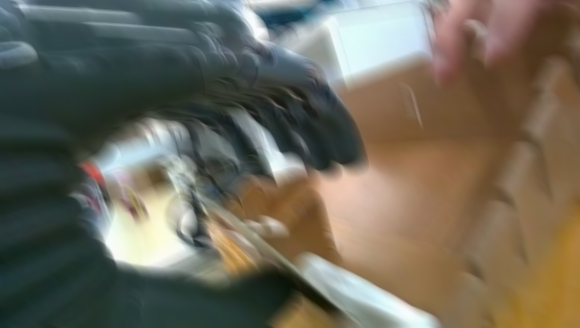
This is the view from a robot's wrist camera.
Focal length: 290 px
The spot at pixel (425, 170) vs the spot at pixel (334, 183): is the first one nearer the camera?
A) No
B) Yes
B) Yes
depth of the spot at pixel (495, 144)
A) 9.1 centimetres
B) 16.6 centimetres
B) 16.6 centimetres
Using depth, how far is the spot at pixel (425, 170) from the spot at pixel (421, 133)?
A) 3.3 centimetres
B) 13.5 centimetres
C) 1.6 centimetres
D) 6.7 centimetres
A) 3.3 centimetres
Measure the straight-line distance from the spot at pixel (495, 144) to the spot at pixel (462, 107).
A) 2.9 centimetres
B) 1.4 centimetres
A) 2.9 centimetres
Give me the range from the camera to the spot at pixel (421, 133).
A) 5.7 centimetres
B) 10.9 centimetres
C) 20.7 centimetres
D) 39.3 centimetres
C) 20.7 centimetres
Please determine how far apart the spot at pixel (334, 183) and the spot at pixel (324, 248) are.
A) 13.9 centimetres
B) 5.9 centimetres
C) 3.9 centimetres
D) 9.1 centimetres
D) 9.1 centimetres
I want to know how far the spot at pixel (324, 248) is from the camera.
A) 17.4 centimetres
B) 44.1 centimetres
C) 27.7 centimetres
A) 17.4 centimetres
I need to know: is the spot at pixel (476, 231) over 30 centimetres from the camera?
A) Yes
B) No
B) No
